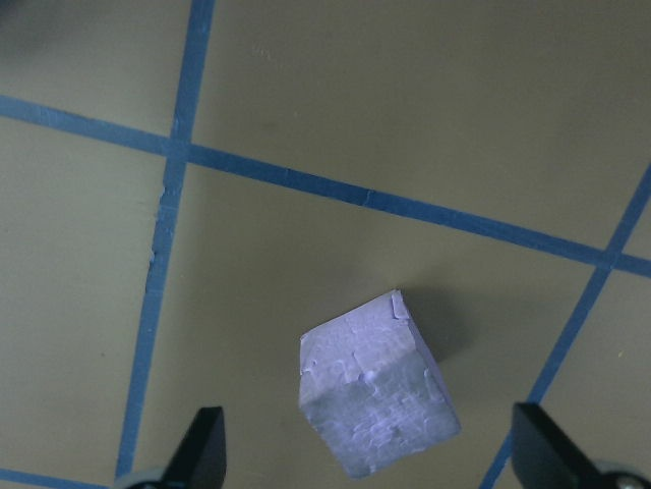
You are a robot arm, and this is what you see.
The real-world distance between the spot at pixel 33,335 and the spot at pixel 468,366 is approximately 25.3 cm.
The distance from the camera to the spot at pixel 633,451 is 31.4 cm.
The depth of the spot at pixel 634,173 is 24.4 cm.
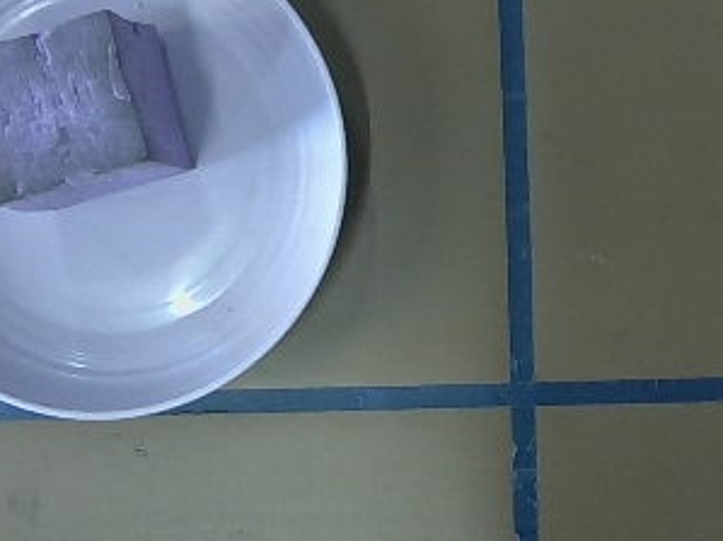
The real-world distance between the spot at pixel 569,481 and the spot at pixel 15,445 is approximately 22.9 cm.
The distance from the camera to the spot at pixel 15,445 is 47.6 cm.
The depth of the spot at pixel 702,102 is 43.9 cm.
